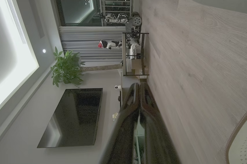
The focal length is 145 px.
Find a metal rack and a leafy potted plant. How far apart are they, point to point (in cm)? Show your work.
Metal rack: pixel (134, 54), depth ≈ 314.9 cm
Leafy potted plant: pixel (66, 68), depth ≈ 367.4 cm
Offset across the image ≈ 178.0 cm
Depth offset = 367.4 − 314.9 = 52.5 cm
Total distance = √(offset across the image² + depth offset²) = √(178.0² + 52.5²) = 185.6 cm
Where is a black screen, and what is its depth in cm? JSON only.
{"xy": [75, 117], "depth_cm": 248.5}
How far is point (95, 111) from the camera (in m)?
2.54
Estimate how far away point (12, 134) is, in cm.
231.3
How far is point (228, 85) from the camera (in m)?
0.67
